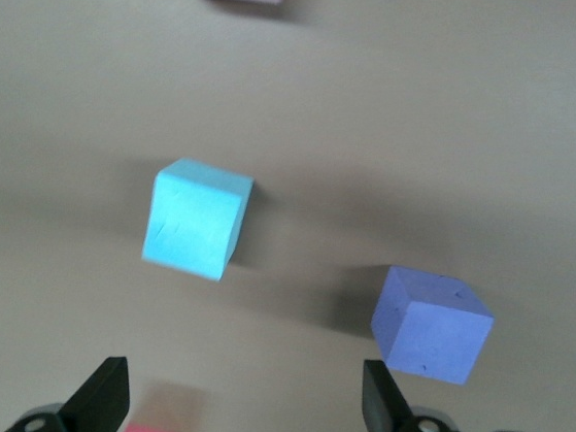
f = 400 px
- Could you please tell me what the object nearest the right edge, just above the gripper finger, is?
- It is a purple-blue cube-shaped block.
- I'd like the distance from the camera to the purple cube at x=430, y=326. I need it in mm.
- 282 mm
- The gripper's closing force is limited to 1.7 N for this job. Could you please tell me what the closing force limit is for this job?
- 1.7 N
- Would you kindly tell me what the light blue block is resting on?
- The light blue block is resting on a plain greyish-beige surface.
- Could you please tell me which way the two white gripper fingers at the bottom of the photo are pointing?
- The fingers are black, and they point upward.
